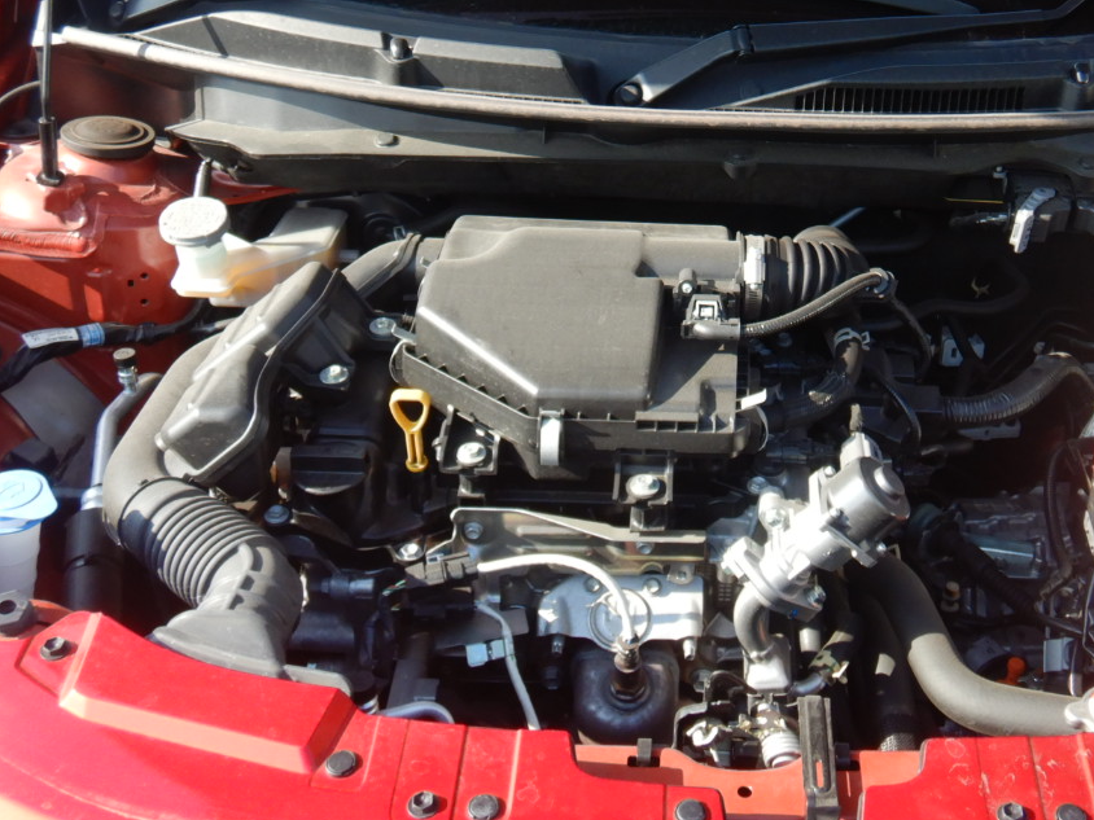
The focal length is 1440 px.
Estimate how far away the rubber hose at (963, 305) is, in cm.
128.0
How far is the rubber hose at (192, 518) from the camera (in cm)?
106.3
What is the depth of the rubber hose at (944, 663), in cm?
104.5
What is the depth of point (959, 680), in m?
1.00
